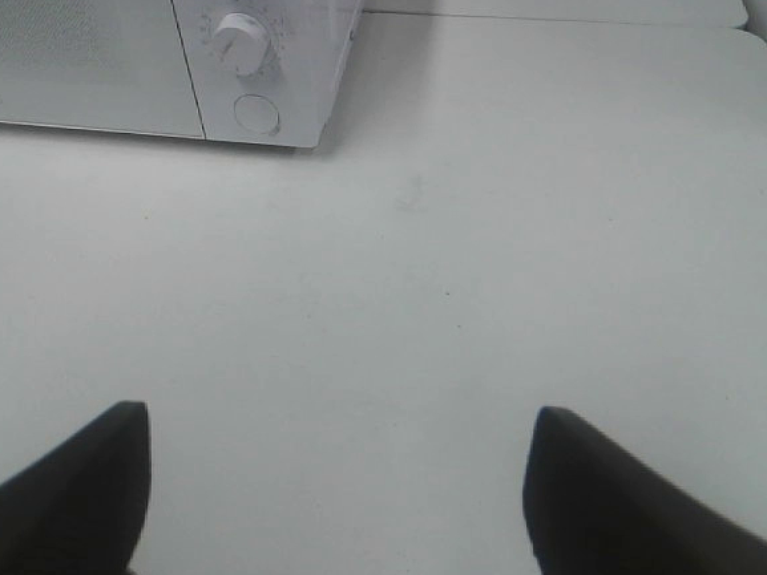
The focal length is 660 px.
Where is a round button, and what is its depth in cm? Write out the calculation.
Location: (241, 37)
Endpoints: (217, 27), (264, 59)
Size in the image = √((264 - 217)² + (59 - 27)²) = 57 px
Real size ≈ 3.6 cm
Depth = focal length × real size / size in the image = 660 × 3.6 / 57 = 41.7 cm
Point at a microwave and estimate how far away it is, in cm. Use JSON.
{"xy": [238, 64], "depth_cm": 45.3}
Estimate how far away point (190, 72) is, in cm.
48.4
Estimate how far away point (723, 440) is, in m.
0.37
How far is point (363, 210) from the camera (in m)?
0.50
